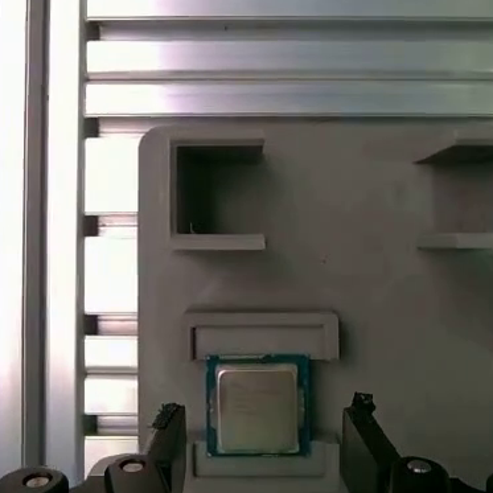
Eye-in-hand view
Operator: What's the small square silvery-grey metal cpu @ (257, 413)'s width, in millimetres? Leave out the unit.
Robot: 36
